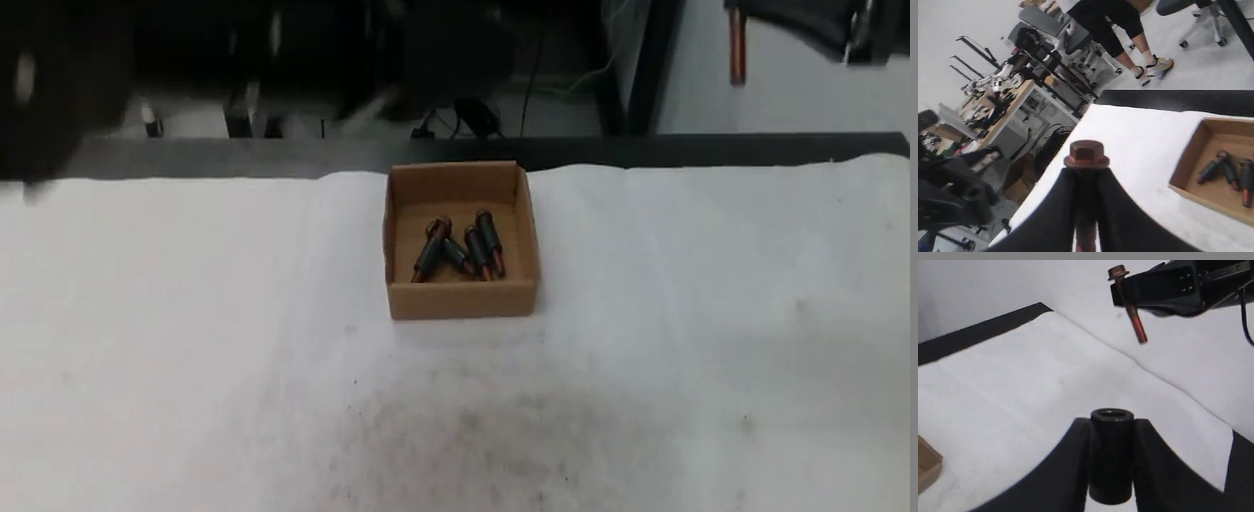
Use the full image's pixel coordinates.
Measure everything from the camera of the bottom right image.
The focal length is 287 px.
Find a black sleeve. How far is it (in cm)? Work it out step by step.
Position in the image: (1112, 466)
Edges: (1091, 456), (1132, 457)
Size in the image = √((1132 − 1091)² + (457 − 456)²) = 41 px
Actual size ≈ 1.6 cm
Depth = focal length × actual size ÷ size in the image = 287 × 1.6 ÷ 41 = 11.2 cm
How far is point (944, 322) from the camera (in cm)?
105.0
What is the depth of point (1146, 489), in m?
0.088
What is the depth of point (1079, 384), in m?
0.630
